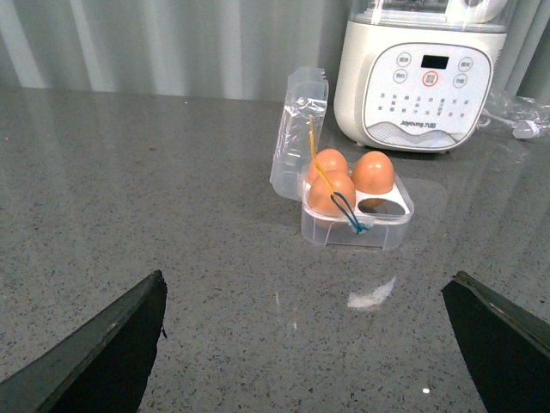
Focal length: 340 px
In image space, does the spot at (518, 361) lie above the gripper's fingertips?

no

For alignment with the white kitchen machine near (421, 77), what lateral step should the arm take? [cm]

17.6 centimetres right

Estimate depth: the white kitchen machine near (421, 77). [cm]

approx. 42.8 centimetres

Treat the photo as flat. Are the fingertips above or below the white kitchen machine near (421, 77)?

below

